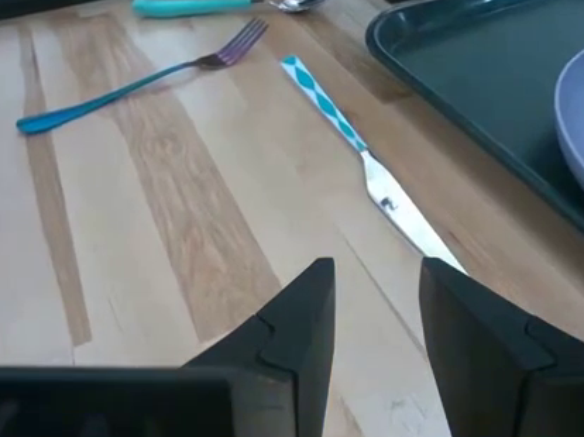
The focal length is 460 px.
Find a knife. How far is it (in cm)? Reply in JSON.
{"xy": [387, 193], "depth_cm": 27.2}
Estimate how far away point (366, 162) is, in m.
0.29
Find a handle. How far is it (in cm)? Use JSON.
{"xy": [294, 66], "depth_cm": 35.2}
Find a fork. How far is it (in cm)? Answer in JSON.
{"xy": [40, 123], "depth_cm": 31.5}
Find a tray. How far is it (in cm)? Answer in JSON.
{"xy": [478, 44], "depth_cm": 39.0}
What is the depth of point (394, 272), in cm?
23.6
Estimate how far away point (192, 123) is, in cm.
32.0
